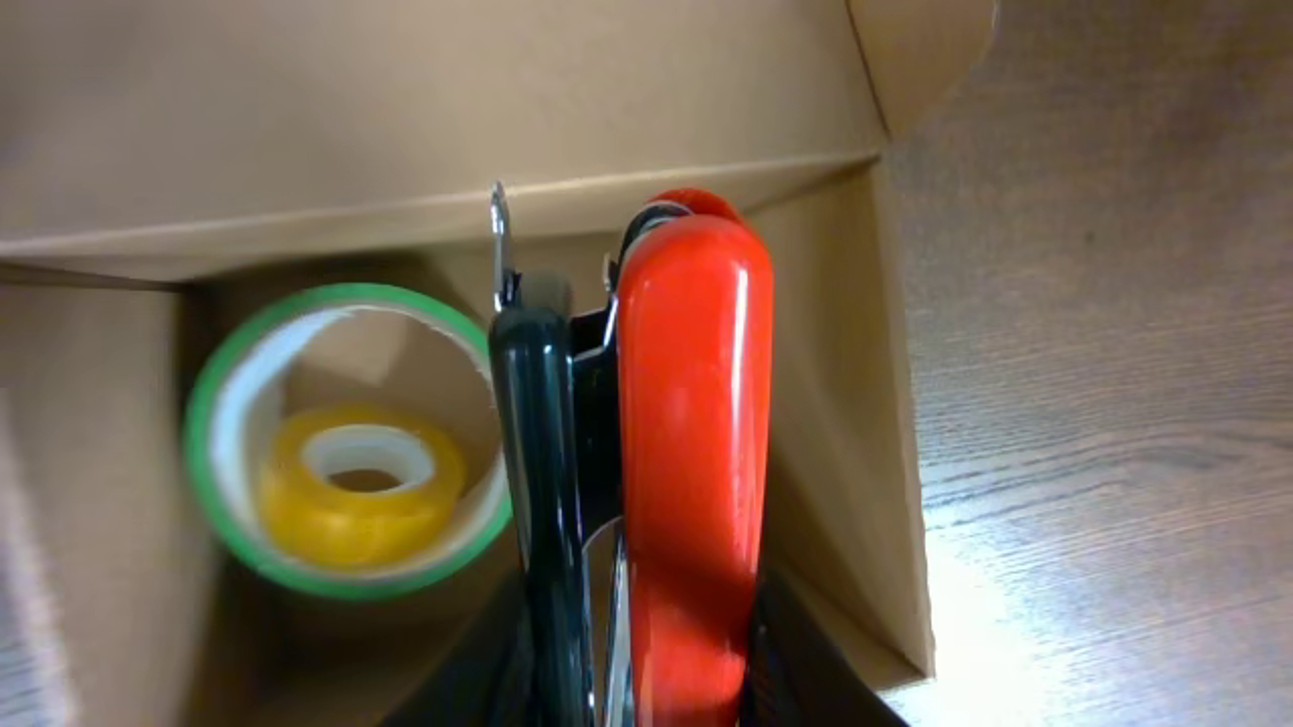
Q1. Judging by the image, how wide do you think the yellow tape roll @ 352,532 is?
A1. 2.1 inches

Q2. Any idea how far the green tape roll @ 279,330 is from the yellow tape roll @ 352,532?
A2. 2.3 inches

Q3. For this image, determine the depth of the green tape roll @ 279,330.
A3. 6.9 inches

